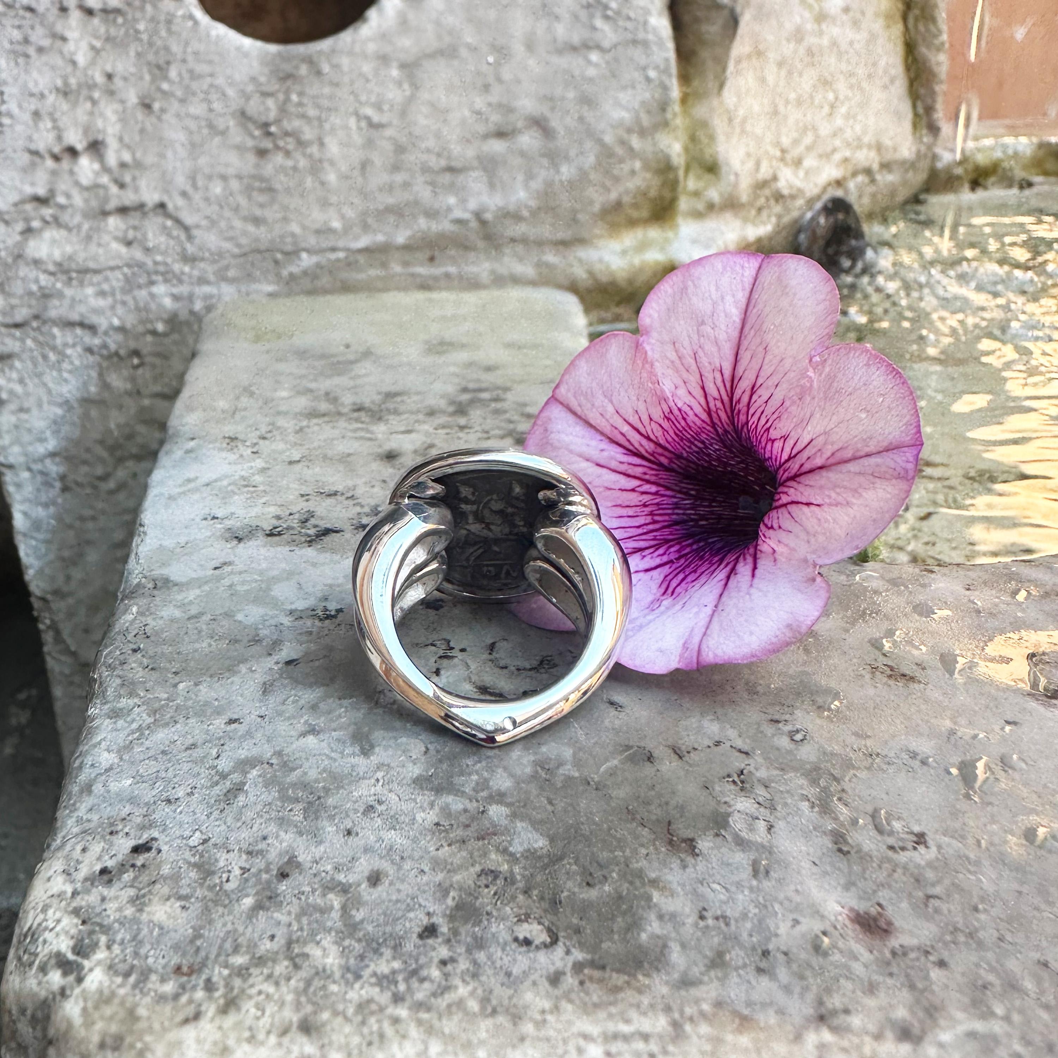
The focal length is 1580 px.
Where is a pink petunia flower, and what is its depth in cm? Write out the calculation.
Position in the image: (733, 456)
Edges: (689, 666), (771, 256)
Apparent size = sqrt((771 - 689)^2 + (666 - 256)^2) = 418 px
Actual size ≈ 4.3 cm
Distance from the camera = focal length * actual size / apparent size = 1580 * 4.3 / 418 = 16.3 cm
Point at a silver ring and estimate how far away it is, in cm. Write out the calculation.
Position in the image: (490, 563)
Edges: (416, 466), (579, 703)
Apparent size = sqrt((579 - 416)^2 + (703 - 466)^2) = 288 px
Actual size ≈ 2.9 cm
Distance from the camera = focal length * actual size / apparent size = 1580 * 2.9 / 288 = 15.9 cm
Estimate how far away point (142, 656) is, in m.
0.166
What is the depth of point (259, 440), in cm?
22.0
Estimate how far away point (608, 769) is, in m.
0.150
